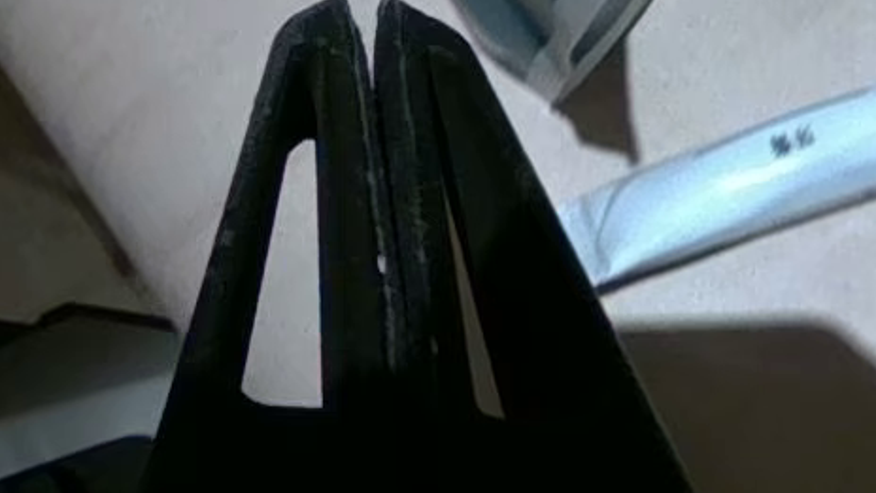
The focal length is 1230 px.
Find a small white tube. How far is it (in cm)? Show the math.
Location: (824, 152)
Edge pixels: (827, 102), (861, 200)
Size in pixels = √((861 - 827)² + (200 - 102)²) = 104 px
True size ≈ 1.3 cm
Distance from the camera = focal length × true size / size in pixels = 1230 × 1.3 / 104 = 15.4 cm
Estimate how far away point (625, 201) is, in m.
0.16
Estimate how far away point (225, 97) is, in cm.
19.5
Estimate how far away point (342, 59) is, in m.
0.11
